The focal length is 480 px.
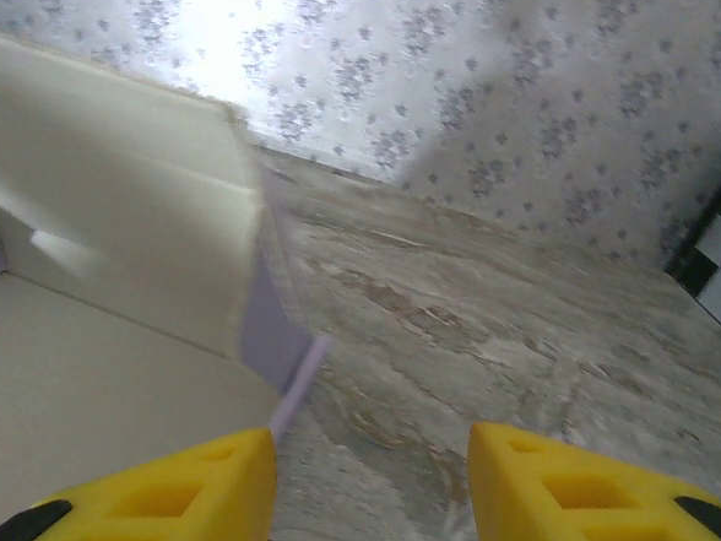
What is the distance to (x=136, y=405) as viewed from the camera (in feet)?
0.755

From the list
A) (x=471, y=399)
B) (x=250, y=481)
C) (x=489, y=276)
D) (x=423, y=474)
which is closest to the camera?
(x=250, y=481)

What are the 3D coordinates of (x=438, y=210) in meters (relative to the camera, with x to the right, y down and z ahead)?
(0.085, -0.066, 0.522)

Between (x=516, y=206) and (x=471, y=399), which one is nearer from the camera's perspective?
(x=471, y=399)

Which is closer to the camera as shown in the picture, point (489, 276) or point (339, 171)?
point (489, 276)

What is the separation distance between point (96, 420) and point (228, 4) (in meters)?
0.456

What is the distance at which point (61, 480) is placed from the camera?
19.3 cm

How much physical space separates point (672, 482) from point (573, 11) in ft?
1.676

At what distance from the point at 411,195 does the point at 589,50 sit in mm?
229

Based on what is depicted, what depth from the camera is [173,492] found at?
0.238ft

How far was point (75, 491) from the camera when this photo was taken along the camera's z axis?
69 mm

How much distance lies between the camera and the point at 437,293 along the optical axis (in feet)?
1.240

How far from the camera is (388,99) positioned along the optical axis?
1.730ft

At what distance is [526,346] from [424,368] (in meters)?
0.092

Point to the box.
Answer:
(122, 218)

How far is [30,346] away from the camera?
0.803 ft

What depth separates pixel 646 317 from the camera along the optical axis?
430 mm

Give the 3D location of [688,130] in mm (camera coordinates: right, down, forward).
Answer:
(344, -147, 493)
